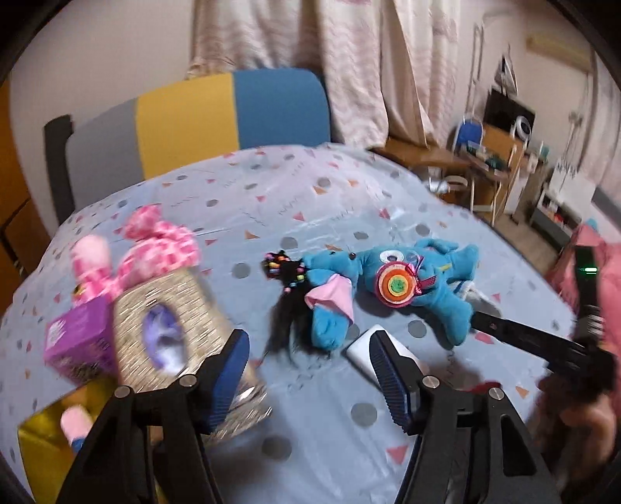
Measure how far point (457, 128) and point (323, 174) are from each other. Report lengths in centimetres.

157.5 centimetres.

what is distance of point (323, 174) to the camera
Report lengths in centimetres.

54.5 centimetres.

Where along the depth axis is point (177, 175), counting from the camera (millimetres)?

604 millimetres.

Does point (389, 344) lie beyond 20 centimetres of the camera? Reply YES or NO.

NO.

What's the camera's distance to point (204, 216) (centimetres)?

49.7 centimetres.

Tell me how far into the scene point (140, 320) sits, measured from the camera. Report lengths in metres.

0.181 metres.

